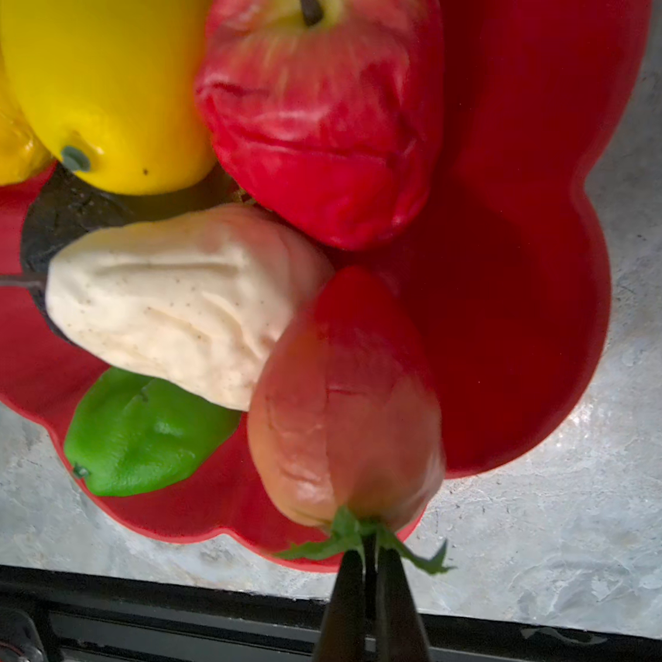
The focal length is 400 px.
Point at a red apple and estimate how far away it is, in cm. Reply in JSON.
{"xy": [320, 116], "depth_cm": 8.6}
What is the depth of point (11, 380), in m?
0.167
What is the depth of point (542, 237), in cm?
10.8
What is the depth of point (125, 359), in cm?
11.9
